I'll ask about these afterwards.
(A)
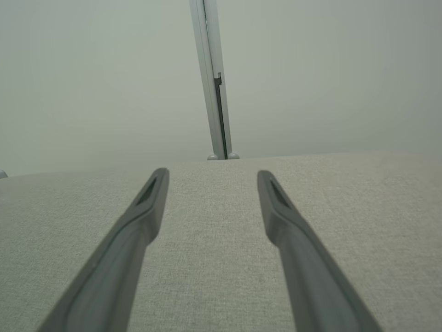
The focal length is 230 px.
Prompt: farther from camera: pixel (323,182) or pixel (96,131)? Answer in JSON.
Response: {"answer": "pixel (96,131)"}

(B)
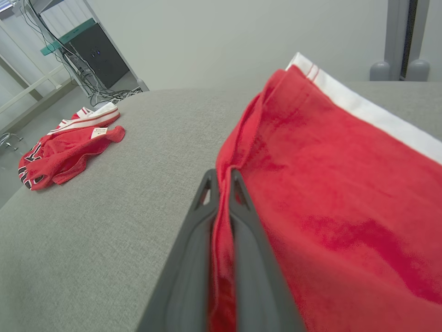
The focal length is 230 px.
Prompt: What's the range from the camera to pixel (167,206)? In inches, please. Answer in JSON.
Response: {"answer_in": 10}

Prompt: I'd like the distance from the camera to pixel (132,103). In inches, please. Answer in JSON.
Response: {"answer_in": 22}

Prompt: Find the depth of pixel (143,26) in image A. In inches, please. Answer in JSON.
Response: {"answer_in": 24}

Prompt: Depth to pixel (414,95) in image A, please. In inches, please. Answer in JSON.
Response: {"answer_in": 24}

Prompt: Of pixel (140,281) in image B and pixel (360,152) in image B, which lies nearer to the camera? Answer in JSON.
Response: {"answer": "pixel (360,152) in image B"}

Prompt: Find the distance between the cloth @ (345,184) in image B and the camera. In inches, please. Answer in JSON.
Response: {"answer_in": 6}

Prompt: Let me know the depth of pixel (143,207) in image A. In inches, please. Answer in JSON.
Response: {"answer_in": 3}

